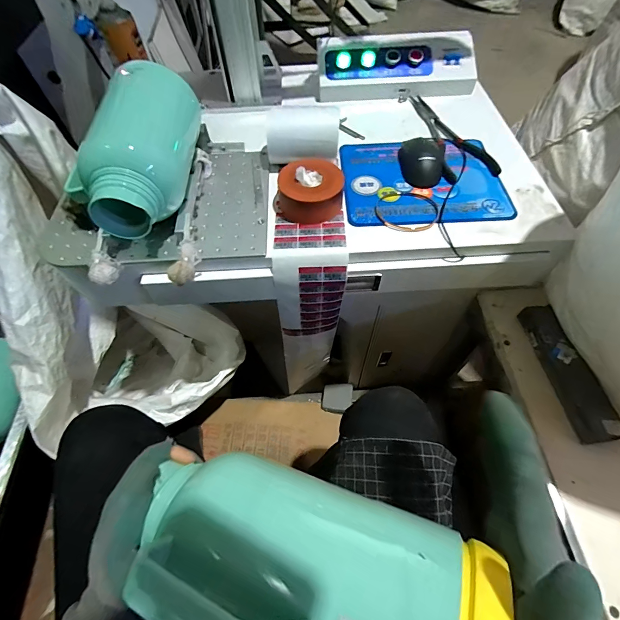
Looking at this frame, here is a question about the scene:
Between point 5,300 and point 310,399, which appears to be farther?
point 310,399

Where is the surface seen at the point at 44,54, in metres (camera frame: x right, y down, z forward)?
(-0.745, -0.719, 0.945)

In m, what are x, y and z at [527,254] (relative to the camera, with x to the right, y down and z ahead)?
(0.324, -0.082, 0.500)

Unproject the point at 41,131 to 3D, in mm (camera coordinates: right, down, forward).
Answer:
(-505, -336, 632)

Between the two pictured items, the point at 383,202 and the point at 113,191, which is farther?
the point at 383,202

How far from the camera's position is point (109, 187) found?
1.278 feet

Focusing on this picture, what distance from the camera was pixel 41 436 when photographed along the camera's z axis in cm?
61.8

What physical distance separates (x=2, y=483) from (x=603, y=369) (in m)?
0.96

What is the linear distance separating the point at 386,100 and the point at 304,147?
0.912ft

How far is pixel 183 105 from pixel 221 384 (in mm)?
537

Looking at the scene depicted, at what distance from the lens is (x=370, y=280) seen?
1.680 ft

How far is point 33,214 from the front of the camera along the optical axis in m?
0.68

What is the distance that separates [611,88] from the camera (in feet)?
2.19

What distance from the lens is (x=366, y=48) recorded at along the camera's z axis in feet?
2.17

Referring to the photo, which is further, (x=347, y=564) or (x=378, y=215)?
(x=378, y=215)

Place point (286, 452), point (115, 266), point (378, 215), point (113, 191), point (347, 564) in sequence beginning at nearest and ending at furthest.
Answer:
point (347, 564), point (113, 191), point (115, 266), point (378, 215), point (286, 452)

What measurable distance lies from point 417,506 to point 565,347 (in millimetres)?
320

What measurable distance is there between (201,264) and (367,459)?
0.34 metres

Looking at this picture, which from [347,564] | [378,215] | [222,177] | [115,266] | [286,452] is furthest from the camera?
[286,452]

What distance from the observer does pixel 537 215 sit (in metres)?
0.51

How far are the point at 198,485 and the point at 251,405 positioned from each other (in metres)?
0.65

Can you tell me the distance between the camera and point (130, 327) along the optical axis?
108.0 cm

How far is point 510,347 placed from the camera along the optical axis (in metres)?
0.52
